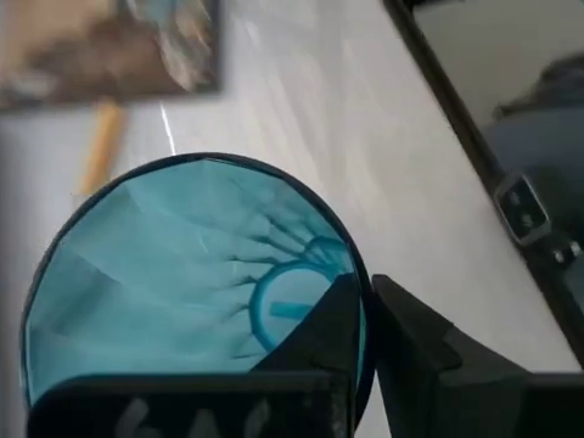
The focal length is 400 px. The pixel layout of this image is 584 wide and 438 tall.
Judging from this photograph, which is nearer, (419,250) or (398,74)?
(419,250)

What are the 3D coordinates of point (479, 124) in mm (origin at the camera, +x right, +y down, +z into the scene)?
(172, -86, 344)

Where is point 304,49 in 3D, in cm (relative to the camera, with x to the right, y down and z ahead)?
(1.3, -16.1, 37.5)

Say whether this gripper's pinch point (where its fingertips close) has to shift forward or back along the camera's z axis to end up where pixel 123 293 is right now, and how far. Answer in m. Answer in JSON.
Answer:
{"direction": "forward", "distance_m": 0.023}

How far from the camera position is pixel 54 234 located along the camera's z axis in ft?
1.086

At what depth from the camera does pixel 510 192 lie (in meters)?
0.271

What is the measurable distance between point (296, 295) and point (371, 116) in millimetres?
252

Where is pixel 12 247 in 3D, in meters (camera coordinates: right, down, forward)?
(-0.220, 0.023, 0.331)

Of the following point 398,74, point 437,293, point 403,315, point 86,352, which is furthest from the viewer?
point 398,74

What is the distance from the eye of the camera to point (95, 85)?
376 millimetres

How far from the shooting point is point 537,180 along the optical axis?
251mm

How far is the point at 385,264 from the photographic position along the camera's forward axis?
0.292 meters

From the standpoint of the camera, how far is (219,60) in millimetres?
373

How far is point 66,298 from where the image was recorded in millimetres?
126

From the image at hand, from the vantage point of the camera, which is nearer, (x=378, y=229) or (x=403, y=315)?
(x=403, y=315)

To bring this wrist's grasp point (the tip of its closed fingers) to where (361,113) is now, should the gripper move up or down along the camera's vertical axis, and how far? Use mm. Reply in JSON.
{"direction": "up", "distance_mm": 113}

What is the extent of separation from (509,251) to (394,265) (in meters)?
0.089

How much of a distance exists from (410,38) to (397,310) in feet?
1.185

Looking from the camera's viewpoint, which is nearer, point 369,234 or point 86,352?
point 86,352

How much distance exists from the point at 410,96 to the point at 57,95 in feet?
1.046

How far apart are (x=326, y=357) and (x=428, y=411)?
17mm

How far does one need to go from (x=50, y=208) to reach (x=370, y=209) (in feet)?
0.857

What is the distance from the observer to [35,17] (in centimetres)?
41.2

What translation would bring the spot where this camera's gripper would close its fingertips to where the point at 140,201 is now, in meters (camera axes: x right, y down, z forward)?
(-0.068, -0.026, 0.022)

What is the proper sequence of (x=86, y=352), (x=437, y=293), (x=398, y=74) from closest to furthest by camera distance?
(x=86, y=352)
(x=437, y=293)
(x=398, y=74)

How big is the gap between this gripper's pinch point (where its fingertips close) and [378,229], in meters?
0.201

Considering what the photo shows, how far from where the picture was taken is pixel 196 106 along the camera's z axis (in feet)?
1.191
